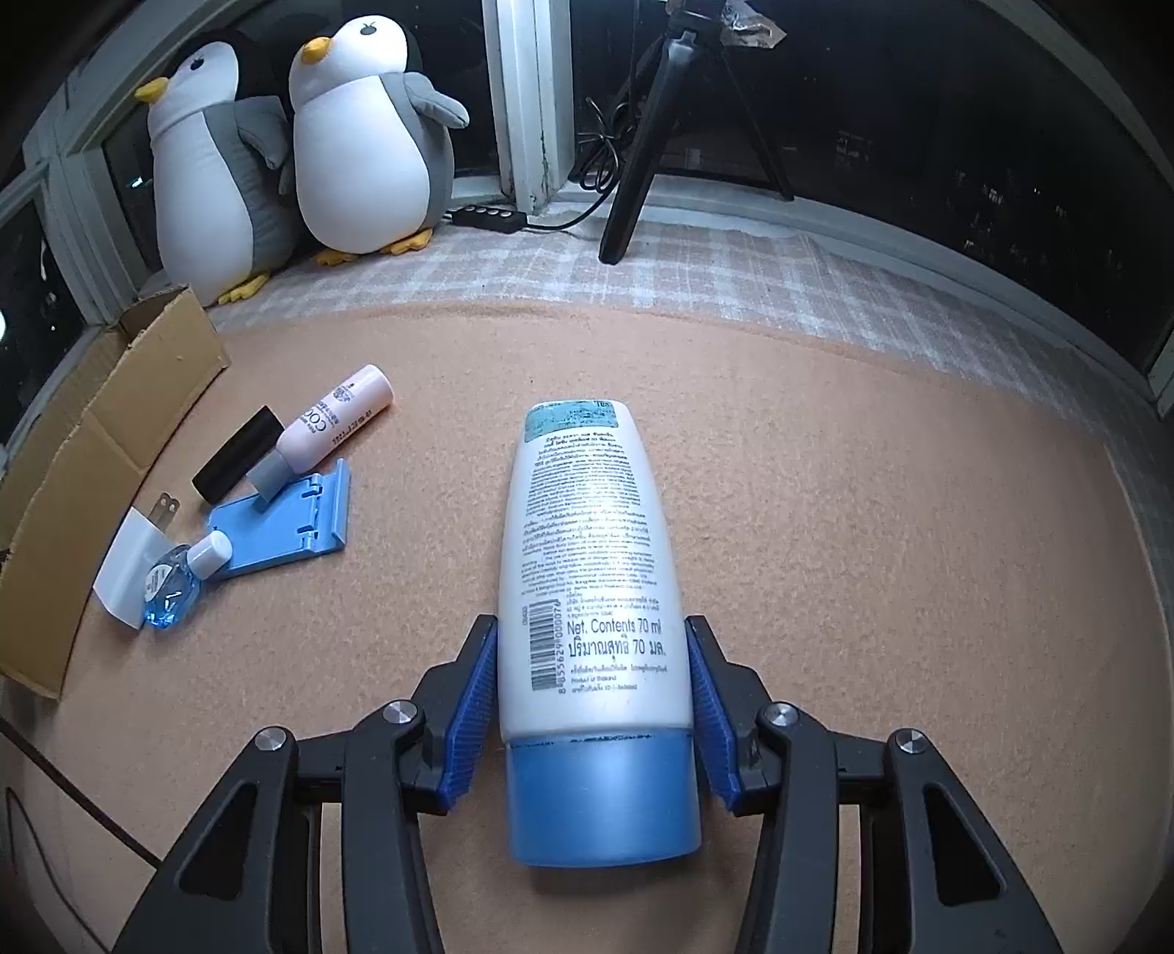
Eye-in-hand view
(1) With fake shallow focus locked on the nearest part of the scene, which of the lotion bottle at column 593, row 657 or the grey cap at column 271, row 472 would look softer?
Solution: The grey cap.
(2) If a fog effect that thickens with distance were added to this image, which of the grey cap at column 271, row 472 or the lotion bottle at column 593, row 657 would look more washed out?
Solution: The grey cap.
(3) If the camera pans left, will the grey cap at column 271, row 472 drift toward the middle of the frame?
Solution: Yes.
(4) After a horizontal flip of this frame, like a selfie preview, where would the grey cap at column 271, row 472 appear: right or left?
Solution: Right.
